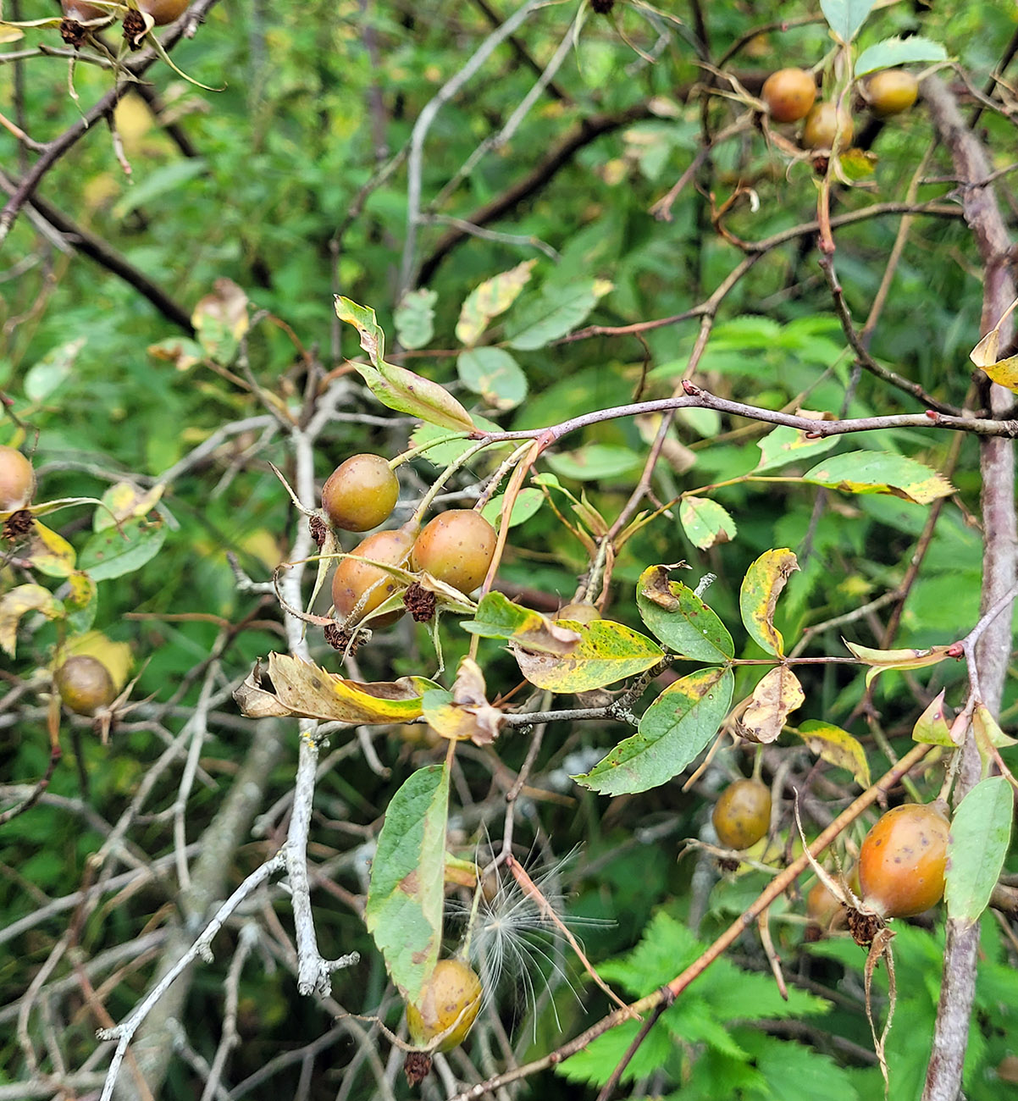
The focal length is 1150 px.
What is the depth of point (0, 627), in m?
0.293
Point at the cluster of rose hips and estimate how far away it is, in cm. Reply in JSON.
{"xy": [882, 852], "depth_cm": 22.1}
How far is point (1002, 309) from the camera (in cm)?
28.9
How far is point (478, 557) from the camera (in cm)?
20.2
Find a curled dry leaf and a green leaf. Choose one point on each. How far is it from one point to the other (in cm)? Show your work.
Curled dry leaf: at (328, 694), depth ≈ 19.0 cm
Green leaf: at (411, 879), depth ≈ 19.2 cm
Offset across the image ≈ 3.4 cm
Depth offset = 19.2 - 19.0 = 0.2 cm
Distance = sqrt(offset across the image^2 + depth offset^2) = sqrt(3.4^2 + 0.2^2) = 3.4 cm
